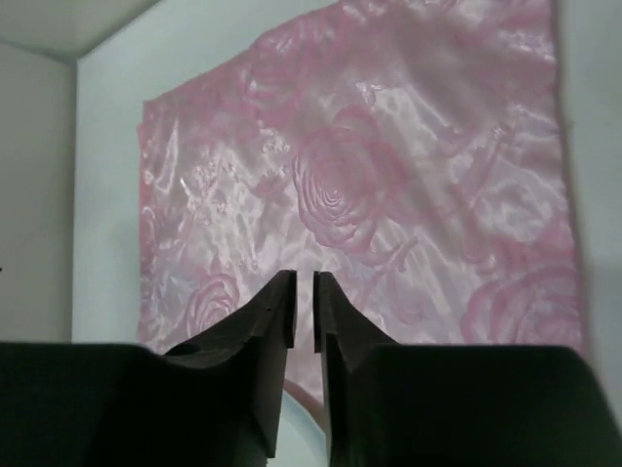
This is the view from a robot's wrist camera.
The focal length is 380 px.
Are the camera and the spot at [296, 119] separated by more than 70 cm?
no
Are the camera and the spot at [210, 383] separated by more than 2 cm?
yes
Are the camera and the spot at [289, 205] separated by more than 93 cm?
no
